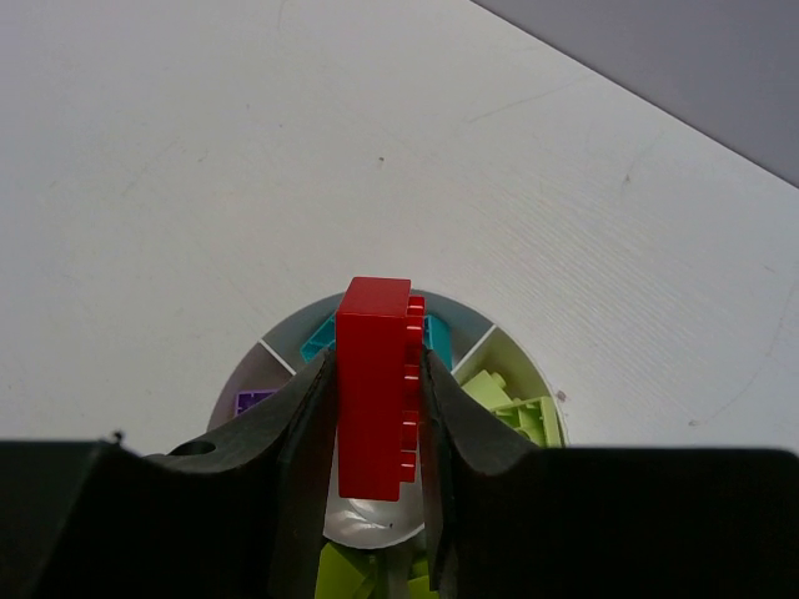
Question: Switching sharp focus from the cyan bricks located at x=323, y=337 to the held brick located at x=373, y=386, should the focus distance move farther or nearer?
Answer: nearer

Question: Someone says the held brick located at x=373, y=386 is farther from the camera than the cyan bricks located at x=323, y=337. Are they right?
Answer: no

